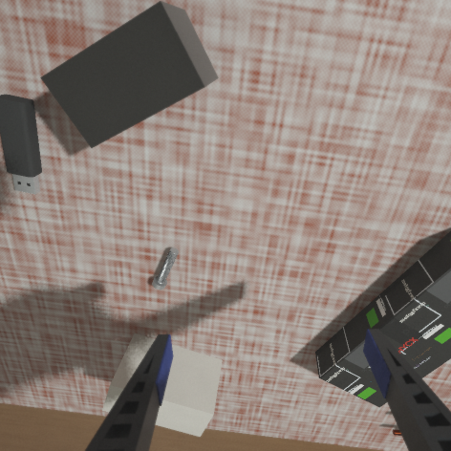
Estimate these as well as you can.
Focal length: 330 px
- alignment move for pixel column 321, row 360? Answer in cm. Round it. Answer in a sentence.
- Adjust 5 cm right and 9 cm down.
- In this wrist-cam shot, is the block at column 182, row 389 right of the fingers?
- No.
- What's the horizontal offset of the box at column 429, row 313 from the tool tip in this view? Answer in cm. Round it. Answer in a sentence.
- That's 10 cm right.
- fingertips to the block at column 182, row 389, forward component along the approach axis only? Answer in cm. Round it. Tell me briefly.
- Roughly 6 cm.
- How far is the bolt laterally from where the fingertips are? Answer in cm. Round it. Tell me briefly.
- Roughly 6 cm left.
